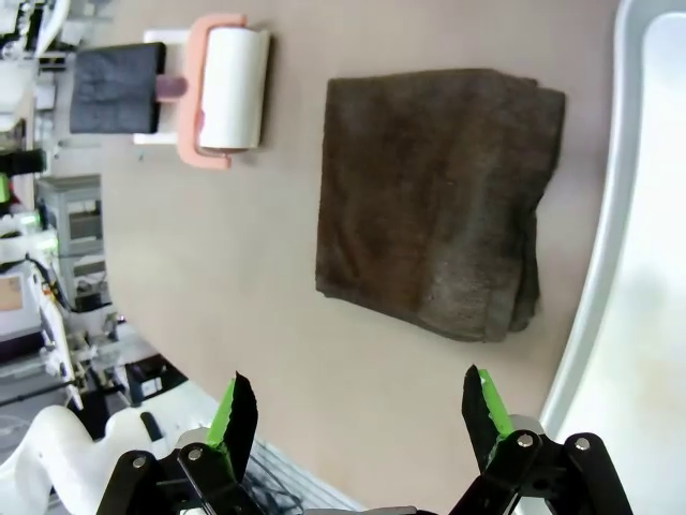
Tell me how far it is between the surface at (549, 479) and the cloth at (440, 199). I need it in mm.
Roughly 180 millimetres

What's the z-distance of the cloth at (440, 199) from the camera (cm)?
Roughly 23.3 centimetres

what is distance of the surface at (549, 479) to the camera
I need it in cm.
Roughly 8.0 centimetres

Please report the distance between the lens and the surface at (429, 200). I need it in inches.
Roughly 9.4 inches

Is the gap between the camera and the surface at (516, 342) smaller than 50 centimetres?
Yes

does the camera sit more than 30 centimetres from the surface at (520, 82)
No

